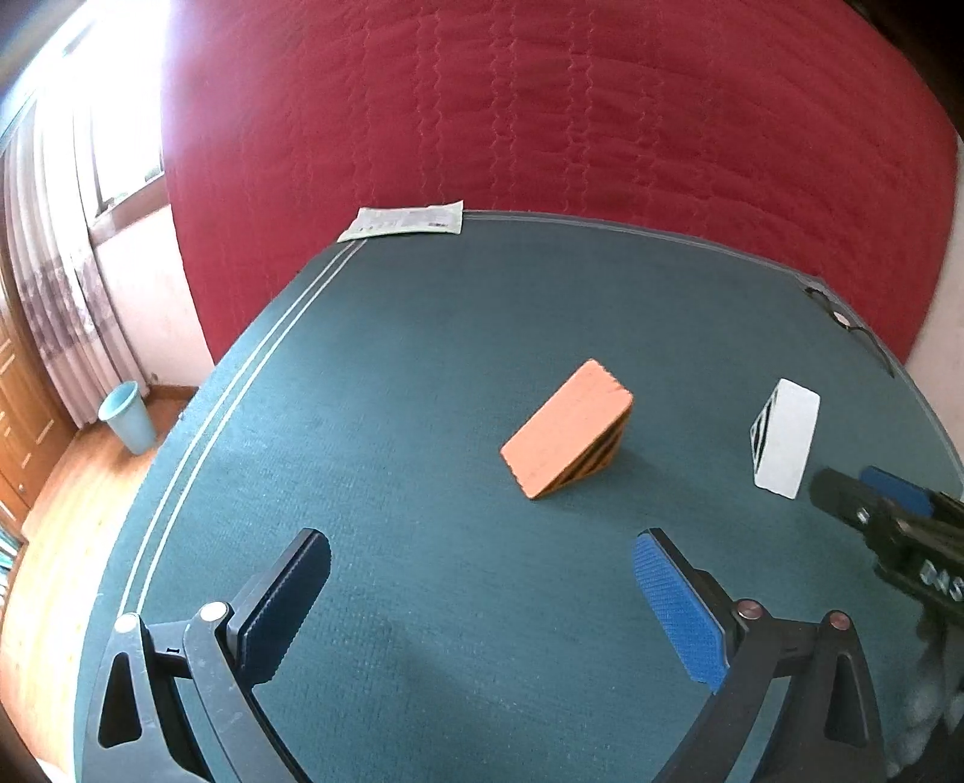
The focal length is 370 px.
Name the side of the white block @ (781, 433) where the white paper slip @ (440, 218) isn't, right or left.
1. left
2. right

2

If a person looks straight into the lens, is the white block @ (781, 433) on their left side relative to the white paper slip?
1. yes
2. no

1

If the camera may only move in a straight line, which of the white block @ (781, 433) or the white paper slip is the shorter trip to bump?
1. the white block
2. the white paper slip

1

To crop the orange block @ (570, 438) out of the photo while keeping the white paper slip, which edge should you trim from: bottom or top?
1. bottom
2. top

1

